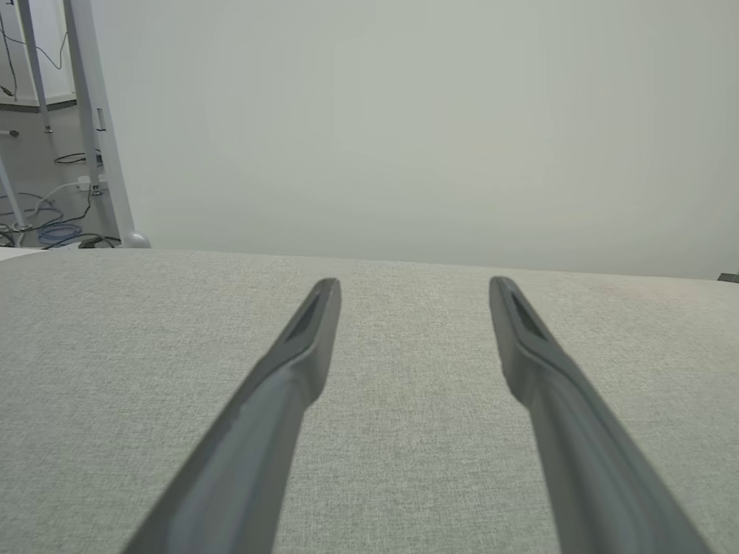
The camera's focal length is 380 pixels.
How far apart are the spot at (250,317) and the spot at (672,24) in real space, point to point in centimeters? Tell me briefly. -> Estimated: 69.8 cm.
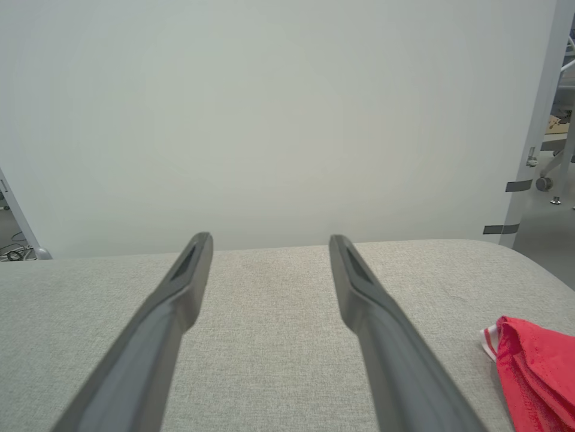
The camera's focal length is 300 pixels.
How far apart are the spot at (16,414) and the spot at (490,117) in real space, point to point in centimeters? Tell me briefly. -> Estimated: 76.5 cm.
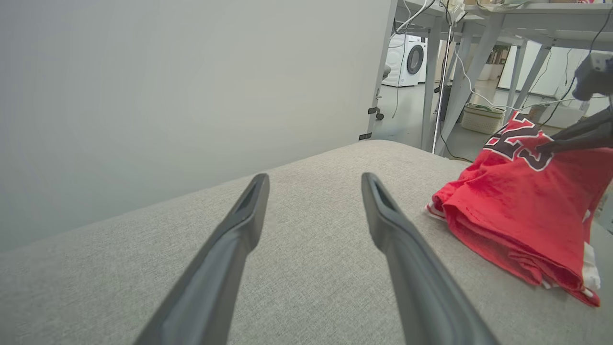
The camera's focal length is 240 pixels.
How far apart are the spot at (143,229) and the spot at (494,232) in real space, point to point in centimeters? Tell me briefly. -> Estimated: 40.9 cm.
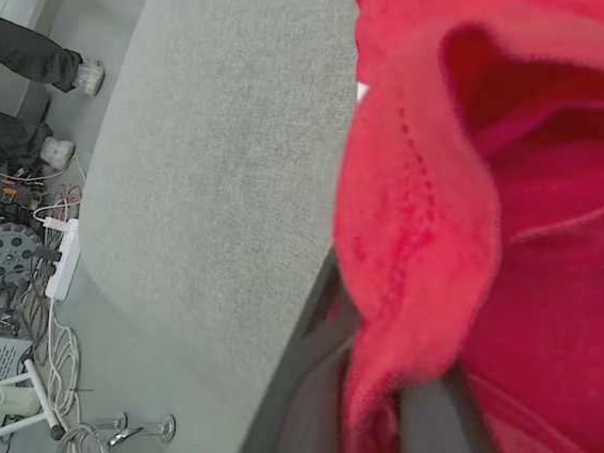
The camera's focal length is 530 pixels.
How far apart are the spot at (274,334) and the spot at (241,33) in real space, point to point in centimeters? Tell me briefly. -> Estimated: 20.1 cm.
